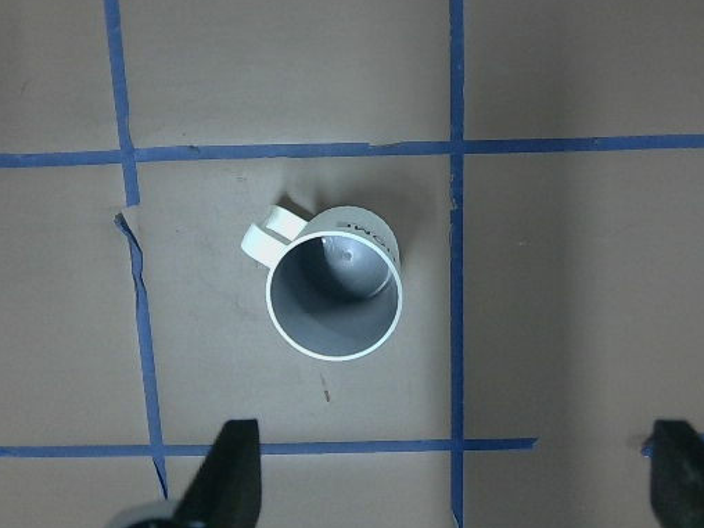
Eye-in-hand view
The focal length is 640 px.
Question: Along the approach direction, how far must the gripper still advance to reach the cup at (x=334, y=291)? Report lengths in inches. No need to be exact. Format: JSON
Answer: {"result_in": 13}

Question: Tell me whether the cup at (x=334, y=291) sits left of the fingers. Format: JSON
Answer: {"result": true}

